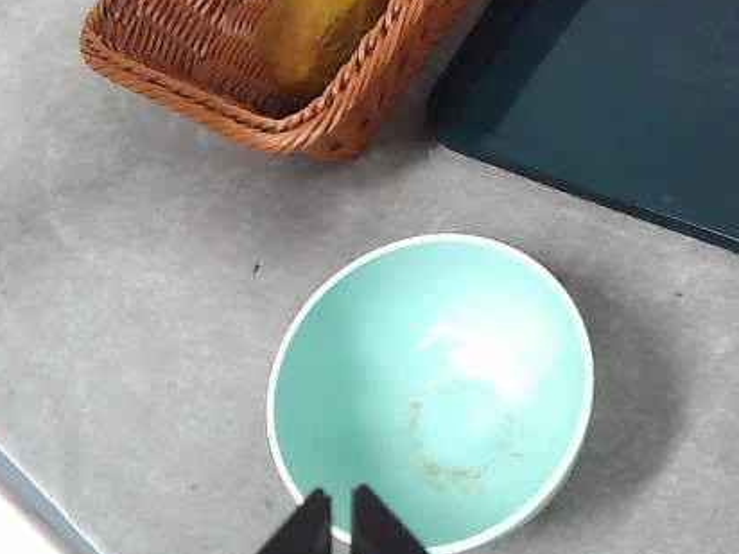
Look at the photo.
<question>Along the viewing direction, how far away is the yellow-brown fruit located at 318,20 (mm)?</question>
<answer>The camera is 391 mm from the yellow-brown fruit located at 318,20.</answer>
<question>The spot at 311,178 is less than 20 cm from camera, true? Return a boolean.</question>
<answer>False</answer>
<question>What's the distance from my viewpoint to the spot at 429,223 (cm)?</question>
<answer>Depth: 38.3 cm.</answer>
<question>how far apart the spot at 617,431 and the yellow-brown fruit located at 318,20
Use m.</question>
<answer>About 0.231 m, straight-line.</answer>
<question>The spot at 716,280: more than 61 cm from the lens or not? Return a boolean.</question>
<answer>False</answer>
